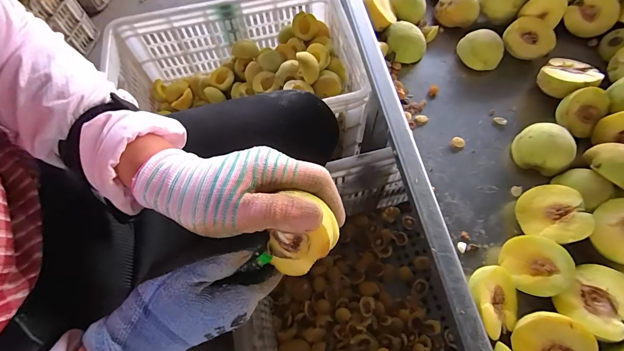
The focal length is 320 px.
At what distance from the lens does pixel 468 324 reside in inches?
10.49

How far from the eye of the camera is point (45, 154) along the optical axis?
25.5 centimetres

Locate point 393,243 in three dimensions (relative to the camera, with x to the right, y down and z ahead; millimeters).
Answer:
(186, 155, 738)

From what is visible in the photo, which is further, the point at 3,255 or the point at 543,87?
the point at 543,87

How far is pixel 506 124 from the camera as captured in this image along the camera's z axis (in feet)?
1.36

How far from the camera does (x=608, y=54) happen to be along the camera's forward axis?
452mm

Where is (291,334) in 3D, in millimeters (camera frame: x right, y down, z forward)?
(-40, 312, 631)

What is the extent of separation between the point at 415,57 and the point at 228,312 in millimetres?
408

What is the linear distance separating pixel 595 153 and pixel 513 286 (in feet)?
0.60

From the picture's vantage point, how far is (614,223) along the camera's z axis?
1.079ft

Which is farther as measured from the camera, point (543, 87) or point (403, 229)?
point (403, 229)

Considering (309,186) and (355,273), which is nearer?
(309,186)

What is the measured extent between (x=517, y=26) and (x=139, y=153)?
50.0 cm

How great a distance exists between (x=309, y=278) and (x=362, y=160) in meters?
0.31

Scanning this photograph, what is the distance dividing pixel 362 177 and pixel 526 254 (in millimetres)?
292

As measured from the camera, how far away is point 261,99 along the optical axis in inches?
17.74

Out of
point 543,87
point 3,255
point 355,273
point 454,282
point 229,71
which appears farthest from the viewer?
point 229,71

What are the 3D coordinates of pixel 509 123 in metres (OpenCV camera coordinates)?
(0.255, -0.067, 0.417)

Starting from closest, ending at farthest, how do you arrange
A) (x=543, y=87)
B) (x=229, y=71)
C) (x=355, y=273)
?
1. (x=543, y=87)
2. (x=355, y=273)
3. (x=229, y=71)

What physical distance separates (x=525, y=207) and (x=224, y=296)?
1.055 ft

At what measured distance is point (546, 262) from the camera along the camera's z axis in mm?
309

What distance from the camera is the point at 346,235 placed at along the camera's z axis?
2.488 ft

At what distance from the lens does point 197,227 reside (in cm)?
22.5
